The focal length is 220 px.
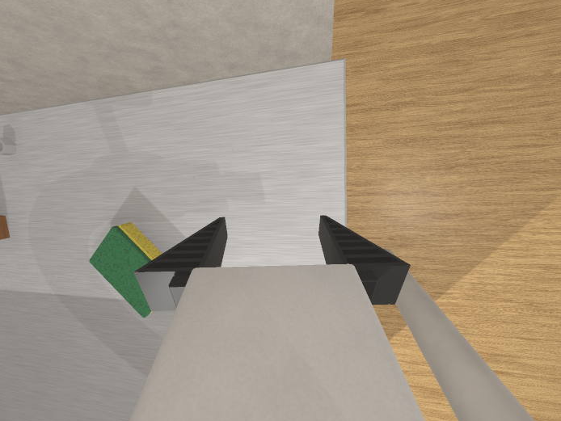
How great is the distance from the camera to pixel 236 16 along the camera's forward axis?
562 mm

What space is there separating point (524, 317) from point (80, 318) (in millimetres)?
1398

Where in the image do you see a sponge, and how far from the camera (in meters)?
(124, 260), 0.244 meters

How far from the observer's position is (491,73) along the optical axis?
78.1cm

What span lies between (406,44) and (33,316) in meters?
1.236

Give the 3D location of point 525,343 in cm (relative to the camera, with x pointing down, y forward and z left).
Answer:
(52.9, 90.5, -97.7)

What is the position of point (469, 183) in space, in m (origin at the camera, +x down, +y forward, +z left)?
(-0.103, 0.850, -0.715)

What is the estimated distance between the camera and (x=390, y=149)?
883 millimetres

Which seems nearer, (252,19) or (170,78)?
(252,19)

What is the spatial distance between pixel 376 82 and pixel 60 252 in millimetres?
1031

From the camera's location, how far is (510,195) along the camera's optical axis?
0.831 m

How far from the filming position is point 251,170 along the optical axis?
8.82 inches

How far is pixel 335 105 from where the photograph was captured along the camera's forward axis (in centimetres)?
19.9

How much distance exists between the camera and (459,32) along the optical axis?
77.9cm

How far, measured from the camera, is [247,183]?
227mm

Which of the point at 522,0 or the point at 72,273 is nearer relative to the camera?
the point at 72,273

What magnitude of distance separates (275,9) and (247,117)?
52.8 centimetres

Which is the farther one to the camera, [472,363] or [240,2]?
[240,2]
